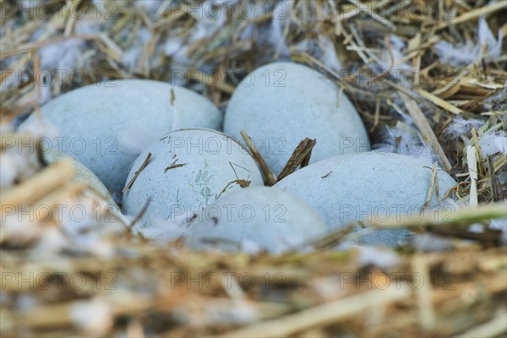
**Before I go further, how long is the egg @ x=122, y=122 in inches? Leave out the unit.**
4.0

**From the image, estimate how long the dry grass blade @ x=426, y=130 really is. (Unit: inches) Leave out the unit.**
2.0

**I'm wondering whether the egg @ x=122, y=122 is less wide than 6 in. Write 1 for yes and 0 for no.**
1

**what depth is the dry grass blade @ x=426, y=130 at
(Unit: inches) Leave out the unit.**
22.7

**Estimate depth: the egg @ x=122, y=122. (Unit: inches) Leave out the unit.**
22.2

